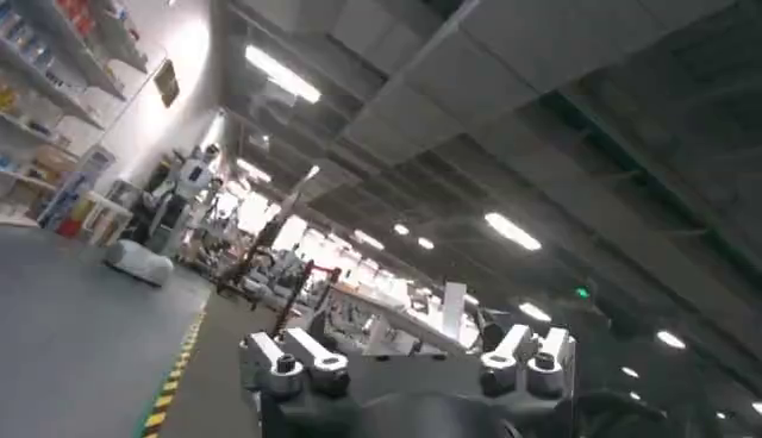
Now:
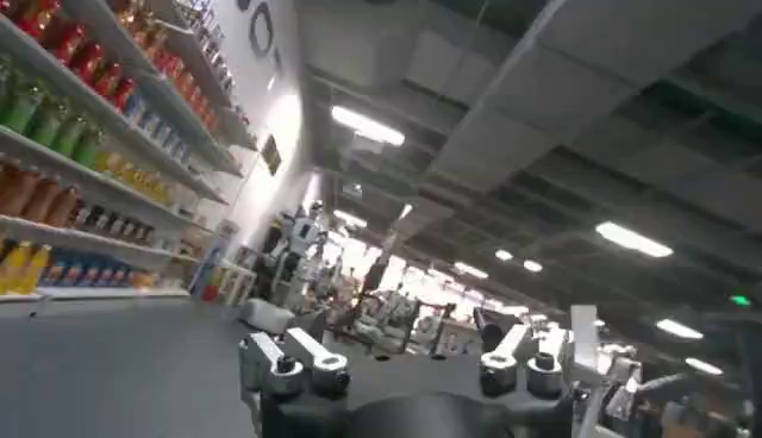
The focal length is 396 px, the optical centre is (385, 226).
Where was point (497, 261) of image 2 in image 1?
[394, 234]
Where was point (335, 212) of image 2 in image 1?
[238, 161]
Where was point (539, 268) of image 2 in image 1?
[431, 246]
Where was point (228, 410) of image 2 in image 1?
[64, 358]
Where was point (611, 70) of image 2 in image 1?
[519, 71]
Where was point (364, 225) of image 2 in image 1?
[269, 180]
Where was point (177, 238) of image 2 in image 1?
[28, 157]
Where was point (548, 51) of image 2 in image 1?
[468, 39]
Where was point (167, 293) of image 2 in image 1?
[7, 221]
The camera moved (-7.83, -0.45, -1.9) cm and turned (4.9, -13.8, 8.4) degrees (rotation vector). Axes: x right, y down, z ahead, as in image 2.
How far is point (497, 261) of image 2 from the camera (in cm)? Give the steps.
In image 1: (394, 234)
Lens distortion: small
Corrected for the turn = (394, 234) rotated by (-4.9, 13.8, -8.4) degrees = (496, 260)
Shift in x = 496 - 497 = -1 px, too small to triangulate
Depth: about 907.4 cm
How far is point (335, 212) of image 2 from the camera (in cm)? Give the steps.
In image 1: (238, 161)
Lens distortion: small
Corrected for the turn = (238, 161) rotated by (-4.9, 13.8, -8.4) degrees = (335, 212)
Shift in x = 335 - 335 = 0 px, too small to triangulate
Depth: about 942.8 cm
